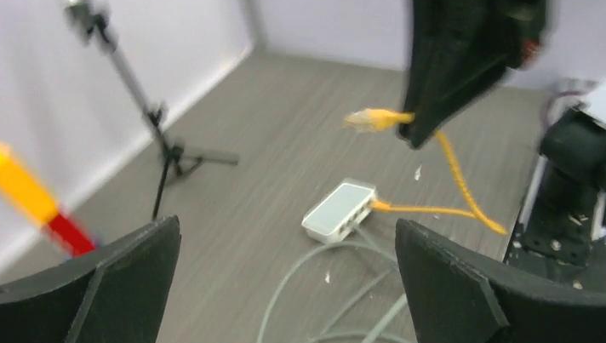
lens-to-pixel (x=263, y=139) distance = 72.8 centimetres
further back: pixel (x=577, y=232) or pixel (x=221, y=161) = Pixel (x=221, y=161)
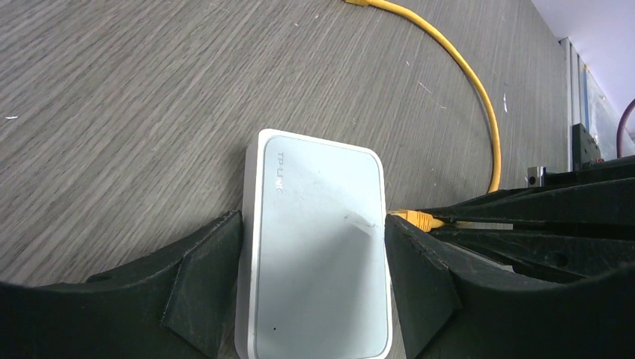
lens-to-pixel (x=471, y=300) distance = 6.5 centimetres
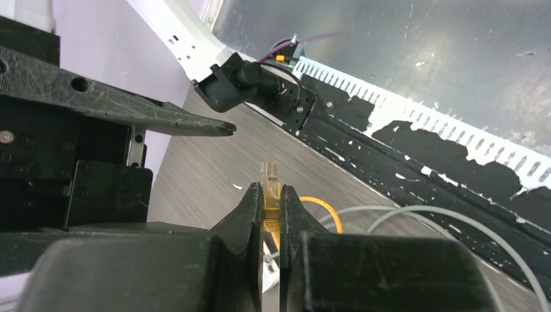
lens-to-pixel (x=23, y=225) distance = 15.4 centimetres
